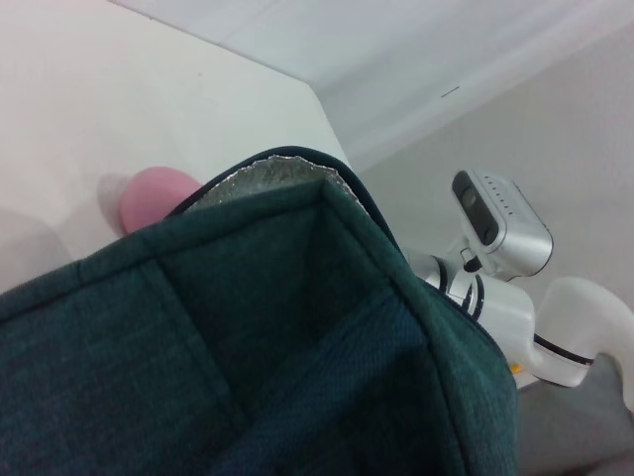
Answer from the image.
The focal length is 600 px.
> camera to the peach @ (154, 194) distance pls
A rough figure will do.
Roughly 0.41 m.
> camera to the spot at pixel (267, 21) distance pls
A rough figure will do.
Roughly 0.63 m.
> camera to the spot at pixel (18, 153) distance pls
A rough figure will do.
Roughly 0.35 m.
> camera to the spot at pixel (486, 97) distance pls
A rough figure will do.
Roughly 1.47 m.
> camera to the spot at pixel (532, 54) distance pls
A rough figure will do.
Roughly 1.25 m.
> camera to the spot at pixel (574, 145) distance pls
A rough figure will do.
Roughly 1.50 m.
